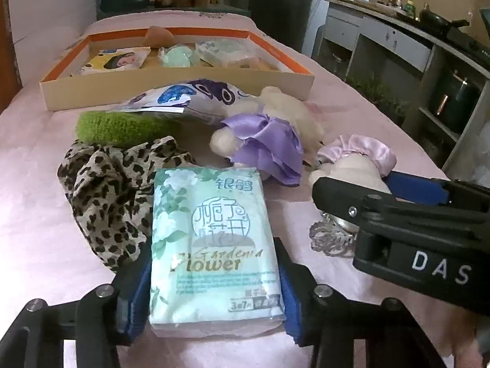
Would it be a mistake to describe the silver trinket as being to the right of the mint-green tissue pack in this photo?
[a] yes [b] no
[b]

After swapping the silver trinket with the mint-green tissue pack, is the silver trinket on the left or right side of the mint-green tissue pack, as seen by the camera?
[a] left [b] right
[a]

